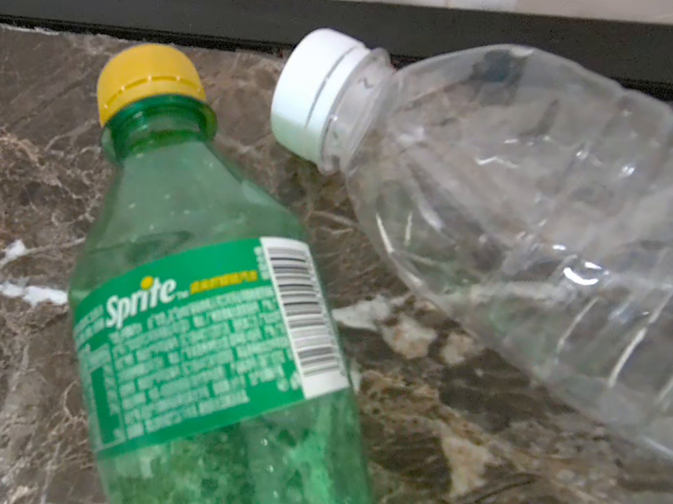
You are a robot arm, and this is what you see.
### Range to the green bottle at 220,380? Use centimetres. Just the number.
7.9

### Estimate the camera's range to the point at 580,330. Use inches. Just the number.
4.4

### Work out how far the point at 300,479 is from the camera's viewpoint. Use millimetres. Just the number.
79

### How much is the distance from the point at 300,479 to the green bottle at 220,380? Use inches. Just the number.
0.8

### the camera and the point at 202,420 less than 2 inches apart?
nope

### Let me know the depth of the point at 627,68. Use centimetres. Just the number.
18.0

